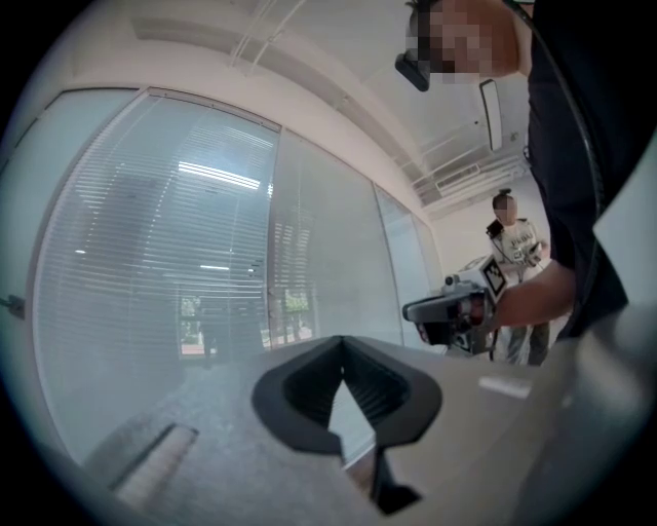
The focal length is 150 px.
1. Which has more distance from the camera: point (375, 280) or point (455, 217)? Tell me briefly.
Given point (455, 217) and point (375, 280), the farther one from the lens is point (455, 217).
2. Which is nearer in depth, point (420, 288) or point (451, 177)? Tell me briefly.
Comparing point (420, 288) and point (451, 177), the smaller distance from the camera belongs to point (420, 288).
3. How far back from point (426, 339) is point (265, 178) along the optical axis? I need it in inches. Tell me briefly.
The depth of point (265, 178) exceeds that of point (426, 339) by 19.6 in.
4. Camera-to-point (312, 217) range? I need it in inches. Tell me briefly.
From the viewpoint of this photo, point (312, 217) is 34.0 in away.
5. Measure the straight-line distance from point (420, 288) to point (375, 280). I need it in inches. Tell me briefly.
The distance of point (420, 288) from point (375, 280) is about 34.1 in.
